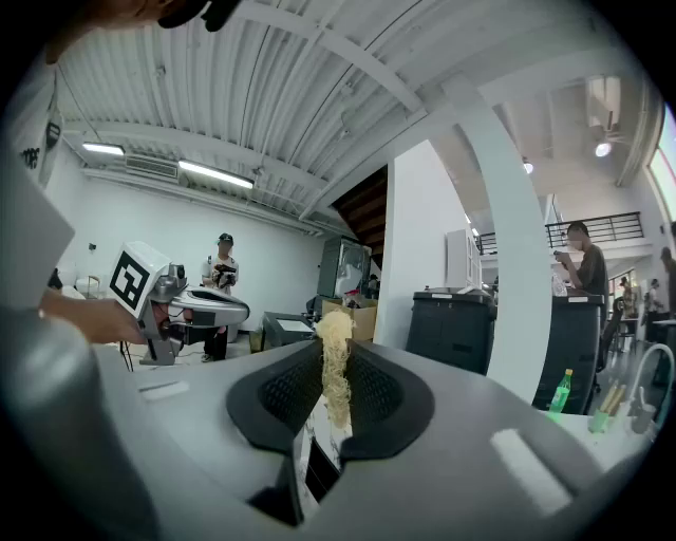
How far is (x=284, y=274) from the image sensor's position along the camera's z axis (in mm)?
3475

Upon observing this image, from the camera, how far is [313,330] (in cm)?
147.1

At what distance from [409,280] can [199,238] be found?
3.667 metres

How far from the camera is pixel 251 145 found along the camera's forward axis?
67.21 inches

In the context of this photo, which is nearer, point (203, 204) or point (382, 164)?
point (382, 164)

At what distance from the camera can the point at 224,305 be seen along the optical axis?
7.47 inches

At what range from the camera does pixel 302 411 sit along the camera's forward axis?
3.09 inches

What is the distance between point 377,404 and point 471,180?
6.027 meters

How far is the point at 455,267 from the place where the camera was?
1777mm

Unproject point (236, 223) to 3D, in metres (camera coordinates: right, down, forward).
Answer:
(-2.141, -0.888, 3.000)

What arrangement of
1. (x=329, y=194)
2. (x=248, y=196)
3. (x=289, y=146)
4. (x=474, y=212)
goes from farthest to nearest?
1. (x=474, y=212)
2. (x=248, y=196)
3. (x=329, y=194)
4. (x=289, y=146)

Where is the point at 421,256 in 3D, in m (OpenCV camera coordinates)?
(0.883, -0.094, 1.539)

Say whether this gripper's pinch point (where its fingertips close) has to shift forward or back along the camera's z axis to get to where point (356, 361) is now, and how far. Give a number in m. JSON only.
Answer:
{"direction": "back", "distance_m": 0.018}

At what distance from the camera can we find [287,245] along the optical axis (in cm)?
358.2

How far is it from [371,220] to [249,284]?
2.706 metres

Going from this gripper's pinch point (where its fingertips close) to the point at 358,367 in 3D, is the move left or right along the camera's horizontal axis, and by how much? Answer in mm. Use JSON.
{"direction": "right", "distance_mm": 20}

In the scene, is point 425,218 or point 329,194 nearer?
point 425,218

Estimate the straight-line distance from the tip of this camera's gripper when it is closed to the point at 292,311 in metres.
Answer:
3.643

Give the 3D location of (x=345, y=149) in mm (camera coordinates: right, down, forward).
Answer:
(110, -1421, 1703)

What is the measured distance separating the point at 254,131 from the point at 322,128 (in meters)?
0.885

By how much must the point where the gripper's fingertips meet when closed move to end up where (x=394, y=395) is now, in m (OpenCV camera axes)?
(0.032, 0.005, -0.050)

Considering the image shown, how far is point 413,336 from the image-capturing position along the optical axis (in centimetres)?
102.5

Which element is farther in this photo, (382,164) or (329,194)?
(329,194)

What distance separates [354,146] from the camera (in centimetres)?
165.4

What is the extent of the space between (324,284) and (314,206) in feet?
4.806

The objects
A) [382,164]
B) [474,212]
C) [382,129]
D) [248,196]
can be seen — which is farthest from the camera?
[474,212]

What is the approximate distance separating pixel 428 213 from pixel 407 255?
781mm
